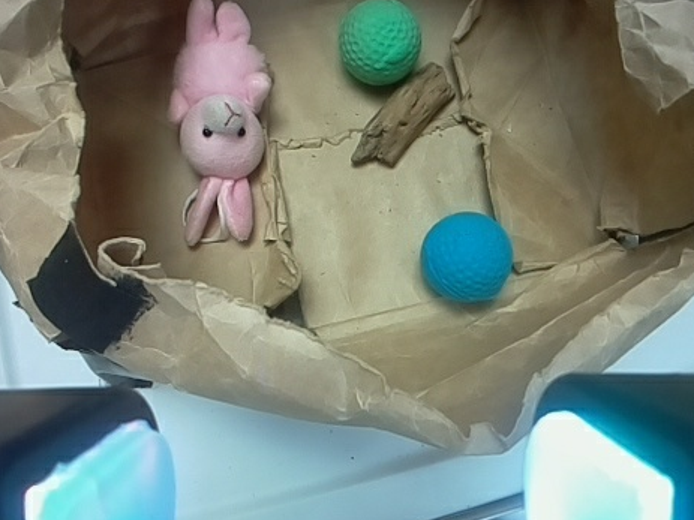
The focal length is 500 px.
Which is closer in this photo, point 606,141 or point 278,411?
point 278,411

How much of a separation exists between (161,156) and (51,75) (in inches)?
3.81

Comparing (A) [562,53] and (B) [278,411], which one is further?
(A) [562,53]

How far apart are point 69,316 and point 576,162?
0.784ft

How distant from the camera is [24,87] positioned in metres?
0.139

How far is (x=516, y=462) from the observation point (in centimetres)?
23.2

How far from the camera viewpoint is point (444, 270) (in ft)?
0.715

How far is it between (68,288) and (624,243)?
0.228 metres

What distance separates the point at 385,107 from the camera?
23.9cm

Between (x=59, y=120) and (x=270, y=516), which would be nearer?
(x=59, y=120)

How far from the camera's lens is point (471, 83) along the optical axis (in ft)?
0.822

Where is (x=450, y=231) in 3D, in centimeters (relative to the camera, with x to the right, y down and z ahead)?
(4.5, -1.2, 21.8)

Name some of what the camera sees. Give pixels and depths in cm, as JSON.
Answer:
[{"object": "blue ball", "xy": [466, 258], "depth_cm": 21.3}, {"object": "pink bunny", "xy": [221, 120], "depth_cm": 20.5}, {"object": "green ball", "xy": [381, 41], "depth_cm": 22.1}, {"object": "crumpled brown paper bag", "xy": [12, 107], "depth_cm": 13.8}, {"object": "white tray", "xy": [327, 466], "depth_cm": 22.8}]

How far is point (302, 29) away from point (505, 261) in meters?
0.159

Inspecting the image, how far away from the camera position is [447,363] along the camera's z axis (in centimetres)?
21.2

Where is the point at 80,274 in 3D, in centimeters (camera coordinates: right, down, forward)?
(-6.4, 0.4, 11.5)

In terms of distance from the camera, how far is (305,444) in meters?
0.229

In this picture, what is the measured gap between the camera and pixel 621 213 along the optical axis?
0.232 meters
